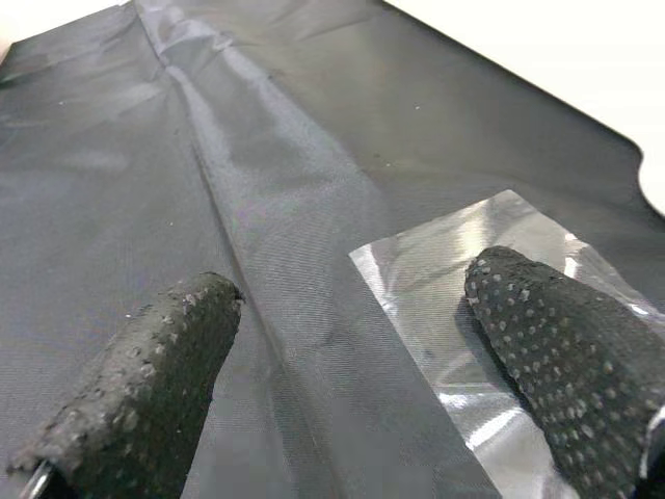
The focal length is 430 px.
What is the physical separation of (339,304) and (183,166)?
124mm

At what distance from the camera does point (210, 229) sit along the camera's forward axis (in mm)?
169

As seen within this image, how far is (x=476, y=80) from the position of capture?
0.191m

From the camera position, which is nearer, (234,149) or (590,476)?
(590,476)

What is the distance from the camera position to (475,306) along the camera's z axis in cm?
10.1

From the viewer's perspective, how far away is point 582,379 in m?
0.065

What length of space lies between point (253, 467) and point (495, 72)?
0.185 meters

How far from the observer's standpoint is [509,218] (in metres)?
0.134

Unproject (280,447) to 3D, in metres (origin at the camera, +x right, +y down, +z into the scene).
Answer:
(-0.014, 0.050, 0.106)

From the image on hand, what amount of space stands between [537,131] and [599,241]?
56mm

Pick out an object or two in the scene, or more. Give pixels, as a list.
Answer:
- clear plastic bag (428, 287)

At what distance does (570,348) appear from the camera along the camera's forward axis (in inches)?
2.66

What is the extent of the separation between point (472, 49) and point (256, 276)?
0.512 feet

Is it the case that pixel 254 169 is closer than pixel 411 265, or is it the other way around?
pixel 411 265

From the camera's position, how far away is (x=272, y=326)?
126 millimetres

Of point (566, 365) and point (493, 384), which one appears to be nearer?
point (566, 365)

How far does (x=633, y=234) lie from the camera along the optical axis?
0.395 feet

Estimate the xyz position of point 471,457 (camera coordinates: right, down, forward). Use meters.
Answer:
(0.030, 0.046, 0.091)
